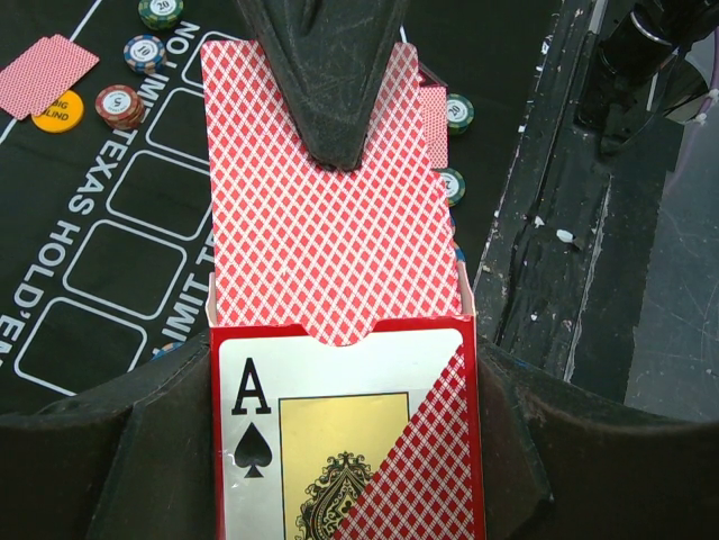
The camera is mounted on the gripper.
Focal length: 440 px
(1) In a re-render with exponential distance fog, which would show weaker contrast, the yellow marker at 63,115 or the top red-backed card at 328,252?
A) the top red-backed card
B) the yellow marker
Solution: B) the yellow marker
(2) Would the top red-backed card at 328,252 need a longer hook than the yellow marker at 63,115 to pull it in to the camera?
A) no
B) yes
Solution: A) no
